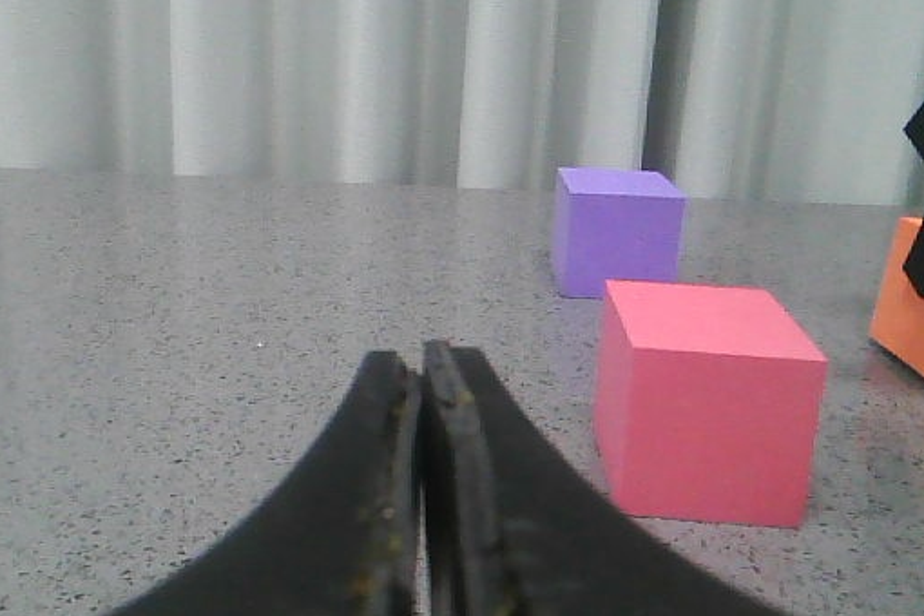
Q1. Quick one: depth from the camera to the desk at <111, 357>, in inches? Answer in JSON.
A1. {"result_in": 15.7}

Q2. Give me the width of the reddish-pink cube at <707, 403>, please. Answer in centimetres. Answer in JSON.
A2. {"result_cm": 8.1}

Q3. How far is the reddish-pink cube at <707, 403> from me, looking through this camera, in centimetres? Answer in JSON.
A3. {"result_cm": 28.5}

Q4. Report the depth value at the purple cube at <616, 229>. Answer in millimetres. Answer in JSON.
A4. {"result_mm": 478}

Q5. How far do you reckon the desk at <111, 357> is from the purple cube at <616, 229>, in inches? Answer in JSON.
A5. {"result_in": 10.3}

